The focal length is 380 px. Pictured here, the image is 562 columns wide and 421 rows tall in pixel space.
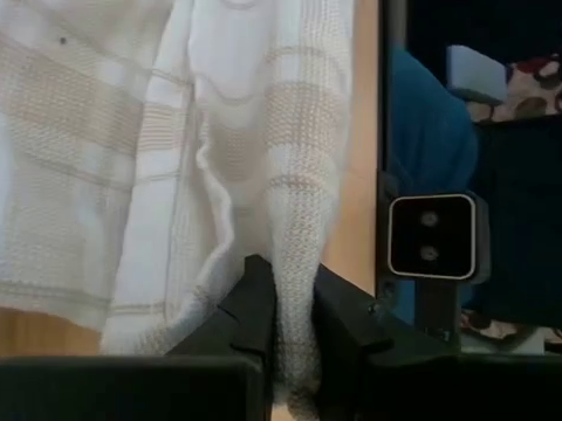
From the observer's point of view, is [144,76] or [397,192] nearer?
[144,76]

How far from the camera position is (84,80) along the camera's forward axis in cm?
10.2

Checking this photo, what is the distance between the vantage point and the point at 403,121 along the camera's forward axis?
658mm

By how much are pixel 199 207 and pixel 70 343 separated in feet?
0.174

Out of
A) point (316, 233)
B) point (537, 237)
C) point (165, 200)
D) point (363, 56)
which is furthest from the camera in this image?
point (537, 237)

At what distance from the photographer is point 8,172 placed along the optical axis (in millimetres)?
88

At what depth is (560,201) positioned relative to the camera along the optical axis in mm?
669

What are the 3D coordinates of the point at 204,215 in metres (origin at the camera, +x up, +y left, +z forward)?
(-0.002, 0.024, 0.116)

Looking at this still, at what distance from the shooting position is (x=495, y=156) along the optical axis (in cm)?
75.1

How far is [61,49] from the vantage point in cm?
9.9

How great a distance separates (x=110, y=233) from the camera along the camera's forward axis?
0.105 m

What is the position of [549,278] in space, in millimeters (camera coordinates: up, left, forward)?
(-115, -447, 668)

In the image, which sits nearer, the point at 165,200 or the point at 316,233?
the point at 316,233

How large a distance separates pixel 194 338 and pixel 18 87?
0.264 feet

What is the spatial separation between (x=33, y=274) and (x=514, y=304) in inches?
31.27

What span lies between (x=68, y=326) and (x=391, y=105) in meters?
0.223

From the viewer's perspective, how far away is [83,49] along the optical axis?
0.103 m
